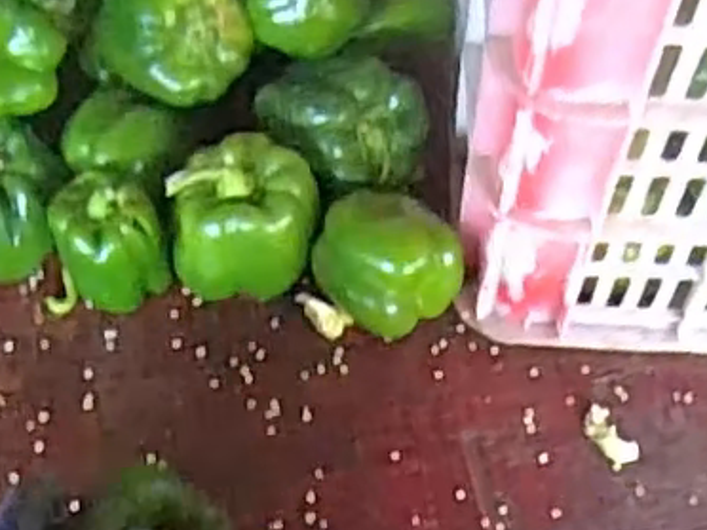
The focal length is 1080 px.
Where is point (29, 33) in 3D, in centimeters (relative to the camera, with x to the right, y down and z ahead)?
(-17.3, -12.3, 58.9)

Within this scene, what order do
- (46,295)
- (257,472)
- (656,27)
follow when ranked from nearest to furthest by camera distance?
(656,27) < (257,472) < (46,295)

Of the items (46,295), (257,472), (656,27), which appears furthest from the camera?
(46,295)

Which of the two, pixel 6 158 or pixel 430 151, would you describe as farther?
pixel 430 151

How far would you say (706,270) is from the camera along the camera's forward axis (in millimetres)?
545

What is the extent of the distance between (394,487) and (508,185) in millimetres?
163

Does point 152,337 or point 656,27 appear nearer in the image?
point 656,27

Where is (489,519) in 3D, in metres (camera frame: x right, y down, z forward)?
(0.068, 0.127, 0.535)

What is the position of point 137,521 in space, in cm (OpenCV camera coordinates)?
(-9.2, 10.9, 45.4)

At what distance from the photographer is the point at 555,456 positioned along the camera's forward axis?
0.55 meters

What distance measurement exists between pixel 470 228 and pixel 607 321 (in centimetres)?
8.9

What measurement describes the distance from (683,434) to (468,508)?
12.4 cm

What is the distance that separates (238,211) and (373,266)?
0.247ft

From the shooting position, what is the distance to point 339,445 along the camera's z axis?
557 millimetres

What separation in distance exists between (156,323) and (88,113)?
0.12 m

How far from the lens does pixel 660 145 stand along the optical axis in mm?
481

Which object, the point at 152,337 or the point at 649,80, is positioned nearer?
the point at 649,80

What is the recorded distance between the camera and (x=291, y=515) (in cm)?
53.4

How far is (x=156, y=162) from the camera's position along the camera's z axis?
0.61 meters

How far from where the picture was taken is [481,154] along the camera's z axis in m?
0.53

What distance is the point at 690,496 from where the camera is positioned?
1.776ft

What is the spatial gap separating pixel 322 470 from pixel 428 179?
19.9cm

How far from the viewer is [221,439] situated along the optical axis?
55.9cm
